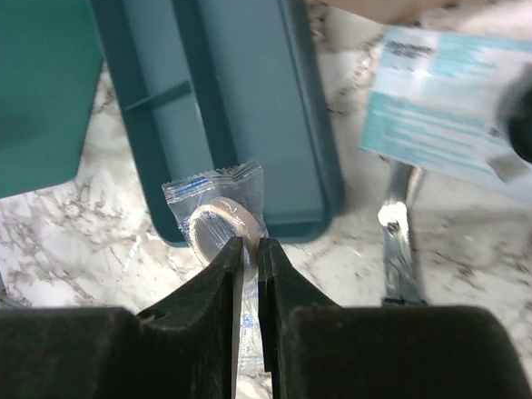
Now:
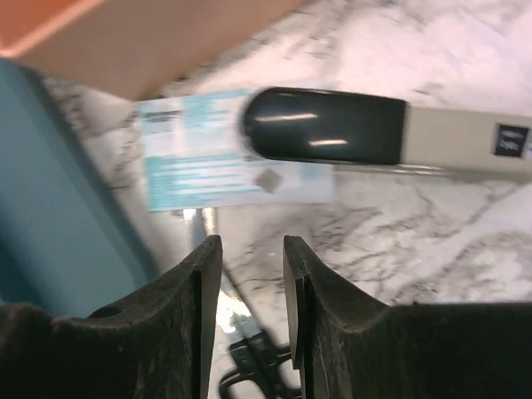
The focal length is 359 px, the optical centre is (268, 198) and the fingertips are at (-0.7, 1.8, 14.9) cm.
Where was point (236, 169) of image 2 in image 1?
[473, 139]
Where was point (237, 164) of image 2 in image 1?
[477, 134]
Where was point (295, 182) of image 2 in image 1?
out of view
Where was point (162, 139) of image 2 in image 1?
[400, 77]
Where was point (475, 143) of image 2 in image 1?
out of view
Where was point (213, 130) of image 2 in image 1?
[465, 84]
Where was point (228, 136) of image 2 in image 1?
[480, 98]
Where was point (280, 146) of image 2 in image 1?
out of view
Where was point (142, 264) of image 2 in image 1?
[332, 191]
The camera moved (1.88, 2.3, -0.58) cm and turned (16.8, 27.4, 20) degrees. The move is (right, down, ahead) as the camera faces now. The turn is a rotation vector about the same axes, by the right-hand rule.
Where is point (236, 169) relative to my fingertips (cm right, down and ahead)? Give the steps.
In image 1: (473, 139)
Lens distortion: small
Without the rotation = (473, 139) rotated by (-16.8, -27.4, -20) degrees = (273, 216)
Shift in y = 216 - 169 = 47 px
Pixels from centre = 216 - 198 = 18 px
Depth = (focal length × move down - pixels from centre × move ahead) / shift = (359 × 2.3 - 18 × (-0.58)) / 47 = (825.7 - (-10.44)) / 47 = 836.14 / 47 = 17.8 cm
Right of the camera = (x - centre x) × depth / focal length = (236 - 268) × 17.8 / 359 = -1.6 cm
Down from the camera = (y - centre y) × depth / focal length = (169 - 198) × 17.8 / 359 = -1.4 cm
From the fingertips = (right, down, depth) - fingertips = (-1.6, -1.4, 17.8) - (-0.7, 1.8, 14.9) = (-0.9, -3.2, 2.9) cm
Would the fingertips close on that exact spot? no
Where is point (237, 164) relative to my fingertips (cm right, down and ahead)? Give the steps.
In image 1: (477, 134)
Lens distortion: small
Without the rotation = (477, 134) rotated by (-16.8, -27.4, -20) degrees = (274, 211)
Shift in y = 211 - 164 = 47 px
Pixels from centre = 211 - 198 = 13 px
Depth = (focal length × move down - pixels from centre × move ahead) / shift = (359 × 2.3 - 13 × (-0.58)) / 47 = (825.7 - (-7.54)) / 47 = 833.24 / 47 = 17.7 cm
Right of the camera = (x - centre x) × depth / focal length = (237 - 268) × 17.7 / 359 = -1.5 cm
Down from the camera = (y - centre y) × depth / focal length = (164 - 198) × 17.7 / 359 = -1.7 cm
From the fingertips = (right, down, depth) - fingertips = (-1.5, -1.7, 17.7) - (-0.7, 1.8, 14.9) = (-0.8, -3.5, 2.8) cm
Would the fingertips close on that exact spot? no
